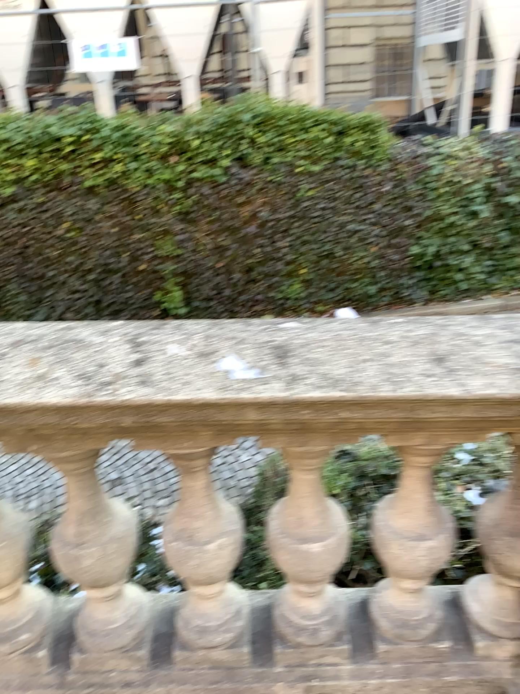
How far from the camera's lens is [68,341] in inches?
45.3

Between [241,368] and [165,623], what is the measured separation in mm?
840

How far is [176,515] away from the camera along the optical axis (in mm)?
1333

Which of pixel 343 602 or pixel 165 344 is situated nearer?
pixel 165 344

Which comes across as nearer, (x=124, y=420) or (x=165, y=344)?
(x=124, y=420)

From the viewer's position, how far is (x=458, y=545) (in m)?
1.44

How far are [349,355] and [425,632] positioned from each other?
86cm

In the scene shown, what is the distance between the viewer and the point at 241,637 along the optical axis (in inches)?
59.7

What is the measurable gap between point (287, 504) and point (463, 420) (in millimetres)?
466

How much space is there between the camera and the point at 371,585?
75.7 inches

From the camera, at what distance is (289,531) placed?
1351mm

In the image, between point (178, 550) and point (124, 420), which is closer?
point (124, 420)

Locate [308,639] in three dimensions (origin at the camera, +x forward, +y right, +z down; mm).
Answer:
(1482, 129, 774)

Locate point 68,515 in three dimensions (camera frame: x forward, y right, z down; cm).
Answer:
(133, -44, 41)

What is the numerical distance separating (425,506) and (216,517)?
1.62 feet

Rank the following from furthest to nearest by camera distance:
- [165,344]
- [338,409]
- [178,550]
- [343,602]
[343,602]
[178,550]
[165,344]
[338,409]

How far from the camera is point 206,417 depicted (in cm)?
104

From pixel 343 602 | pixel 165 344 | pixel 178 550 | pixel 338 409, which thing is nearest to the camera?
pixel 338 409

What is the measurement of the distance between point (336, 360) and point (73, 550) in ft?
2.51

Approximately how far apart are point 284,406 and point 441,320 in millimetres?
449

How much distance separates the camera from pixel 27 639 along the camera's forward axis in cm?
146

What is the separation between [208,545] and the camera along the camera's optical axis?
1.34m

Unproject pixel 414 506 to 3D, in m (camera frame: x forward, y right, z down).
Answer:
(1.35, 0.36, 0.39)
